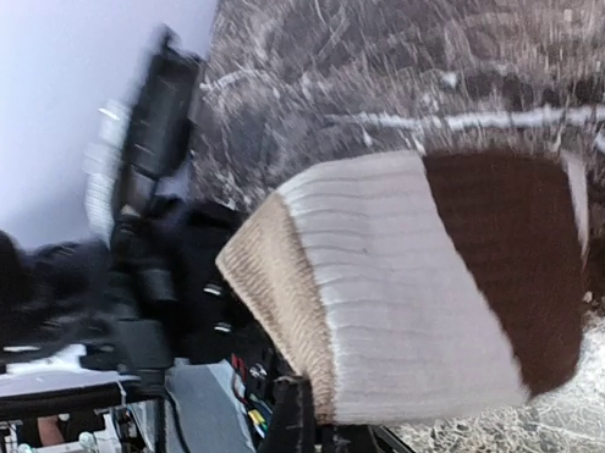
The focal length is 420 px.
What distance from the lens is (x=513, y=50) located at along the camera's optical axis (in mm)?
178

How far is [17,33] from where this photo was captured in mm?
386

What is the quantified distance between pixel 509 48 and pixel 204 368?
18.68 inches

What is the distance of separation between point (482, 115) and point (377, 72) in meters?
0.085

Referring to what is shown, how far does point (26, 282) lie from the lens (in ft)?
0.574

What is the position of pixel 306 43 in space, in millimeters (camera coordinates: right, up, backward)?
(2, 149, -318)

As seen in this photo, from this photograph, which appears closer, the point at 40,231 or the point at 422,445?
the point at 422,445

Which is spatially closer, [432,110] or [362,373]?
[362,373]

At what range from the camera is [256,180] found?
15.07 inches

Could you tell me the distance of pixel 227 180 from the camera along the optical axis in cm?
43.0

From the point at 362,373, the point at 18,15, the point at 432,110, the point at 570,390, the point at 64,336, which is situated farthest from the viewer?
the point at 18,15

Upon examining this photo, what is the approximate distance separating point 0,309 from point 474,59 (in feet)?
0.872

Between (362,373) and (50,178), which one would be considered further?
(50,178)

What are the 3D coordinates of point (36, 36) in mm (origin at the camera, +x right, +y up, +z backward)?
(-320, 233, -400)

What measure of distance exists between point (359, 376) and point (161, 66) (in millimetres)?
136

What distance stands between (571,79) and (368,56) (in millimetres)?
139

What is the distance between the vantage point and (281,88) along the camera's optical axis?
13.64 inches

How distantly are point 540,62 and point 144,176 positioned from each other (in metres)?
0.188

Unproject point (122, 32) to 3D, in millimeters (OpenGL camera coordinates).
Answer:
(-225, 246, -457)

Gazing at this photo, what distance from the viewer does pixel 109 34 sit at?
449mm

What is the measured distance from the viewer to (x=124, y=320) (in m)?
0.156

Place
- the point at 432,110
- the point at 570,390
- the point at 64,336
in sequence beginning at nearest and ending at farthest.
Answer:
1. the point at 570,390
2. the point at 64,336
3. the point at 432,110

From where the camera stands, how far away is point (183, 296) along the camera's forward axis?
178 millimetres
